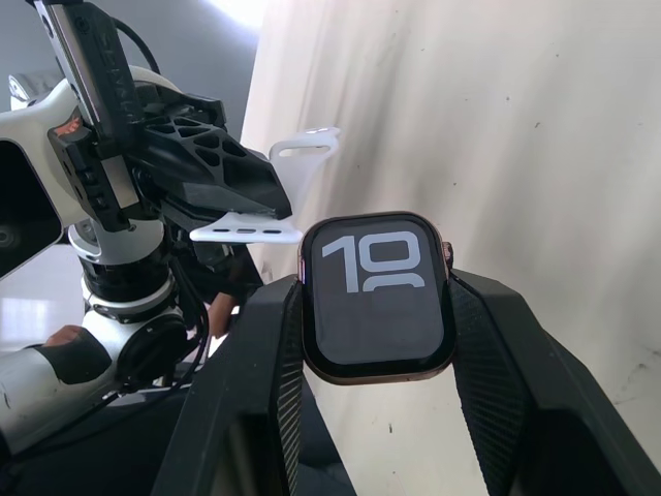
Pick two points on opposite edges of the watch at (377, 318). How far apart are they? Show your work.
True size: about 4.0 cm
Endpoints: (370, 213), (382, 382)
Size in the image = sqrt((382 - 370)^2 + (382 - 213)^2) = 169 px
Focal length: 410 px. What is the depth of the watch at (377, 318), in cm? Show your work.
Distance = focal length * true size / size in the image = 410 * 4.0 / 169 = 9.7 cm
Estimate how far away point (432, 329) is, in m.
0.088
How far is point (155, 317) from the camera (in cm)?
34.4
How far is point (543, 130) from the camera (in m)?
0.142
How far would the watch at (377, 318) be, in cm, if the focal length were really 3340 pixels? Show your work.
Distance = focal length * true size / size in the image = 3340 * 4.0 / 169 = 79.1 cm
